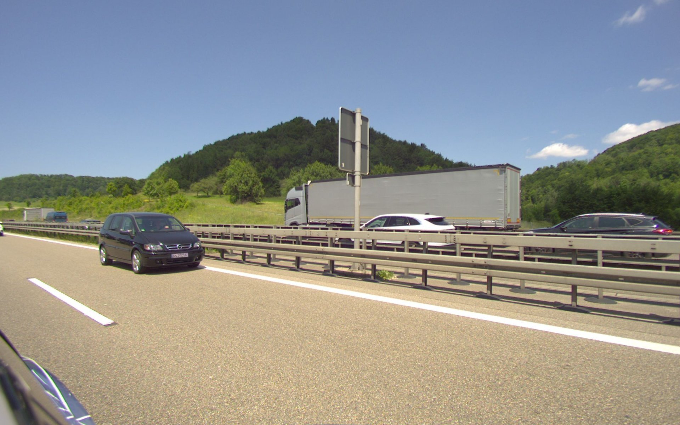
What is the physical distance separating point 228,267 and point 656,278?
9.53m

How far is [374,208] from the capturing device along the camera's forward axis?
22.0 m

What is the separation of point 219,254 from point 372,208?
10357 mm

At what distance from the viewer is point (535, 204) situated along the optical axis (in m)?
16.1

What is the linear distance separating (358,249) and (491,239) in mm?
3617

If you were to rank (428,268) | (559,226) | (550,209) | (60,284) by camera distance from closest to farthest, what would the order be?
(428,268), (60,284), (550,209), (559,226)

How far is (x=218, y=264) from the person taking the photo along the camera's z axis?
11511 millimetres

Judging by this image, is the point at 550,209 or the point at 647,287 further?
the point at 550,209

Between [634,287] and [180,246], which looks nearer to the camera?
[634,287]

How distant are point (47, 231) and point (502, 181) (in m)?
33.8

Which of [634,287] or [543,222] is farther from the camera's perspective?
[543,222]

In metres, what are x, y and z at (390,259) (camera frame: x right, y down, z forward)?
(1.20, 1.01, 7.64)

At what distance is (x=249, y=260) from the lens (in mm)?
12898

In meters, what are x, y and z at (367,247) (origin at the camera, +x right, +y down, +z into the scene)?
(0.91, 0.97, 9.79)

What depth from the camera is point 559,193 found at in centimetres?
1758

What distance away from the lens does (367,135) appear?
9.90 metres

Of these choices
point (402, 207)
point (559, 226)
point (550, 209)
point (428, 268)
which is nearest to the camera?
point (428, 268)

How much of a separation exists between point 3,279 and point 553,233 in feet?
41.8

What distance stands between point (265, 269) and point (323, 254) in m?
2.29

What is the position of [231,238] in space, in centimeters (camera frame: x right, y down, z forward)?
(-410, 106, 1405)

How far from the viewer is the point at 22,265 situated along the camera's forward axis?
11471mm

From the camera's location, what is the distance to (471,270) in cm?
636

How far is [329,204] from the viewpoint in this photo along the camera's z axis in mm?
25248
